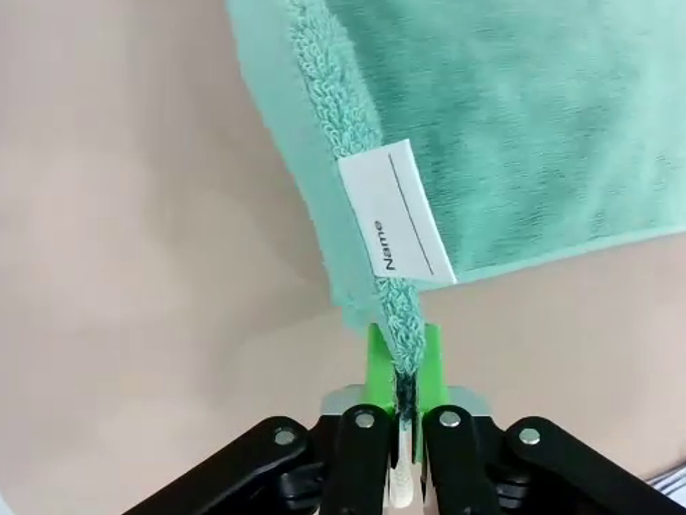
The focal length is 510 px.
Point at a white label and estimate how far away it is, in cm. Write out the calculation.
Location: (381, 181)
Edge pixels: (372, 151), (415, 279)
Span in the image = √((415 − 372)² + (279 − 151)²) = 135 px
True span ≈ 3.4 cm
Depth = focal length × true span ÷ span in the image = 510 × 3.4 ÷ 135 = 12.8 cm
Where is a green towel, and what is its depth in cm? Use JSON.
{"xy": [533, 29], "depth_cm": 20.7}
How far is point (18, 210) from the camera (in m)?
0.189
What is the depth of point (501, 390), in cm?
27.3
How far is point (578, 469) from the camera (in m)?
0.085
